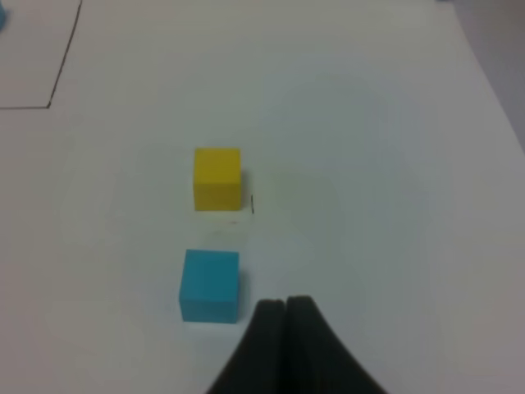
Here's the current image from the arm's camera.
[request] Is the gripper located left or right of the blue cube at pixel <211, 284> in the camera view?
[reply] right
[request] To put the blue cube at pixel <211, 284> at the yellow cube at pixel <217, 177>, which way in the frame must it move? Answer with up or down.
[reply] up
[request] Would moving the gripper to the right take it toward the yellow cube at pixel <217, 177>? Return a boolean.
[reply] false
